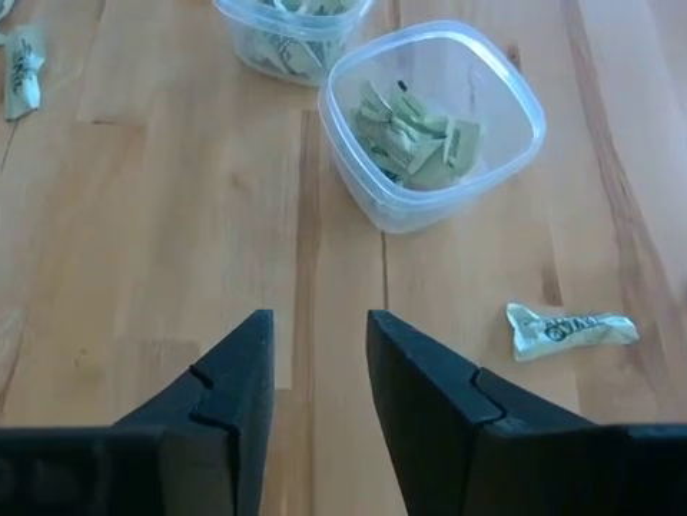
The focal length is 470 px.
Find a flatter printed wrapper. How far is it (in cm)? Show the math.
Pixel: (548, 336)
Opposite edges: (514, 332), (637, 332)
Span in the image = 637 - 514 = 123 px
Real span ≈ 5.3 cm
Distance from the camera = focal length * real span / span in the image = 470 * 5.3 / 123 = 20.3 cm
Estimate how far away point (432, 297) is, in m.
0.228
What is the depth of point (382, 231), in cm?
24.1
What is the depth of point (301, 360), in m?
0.218
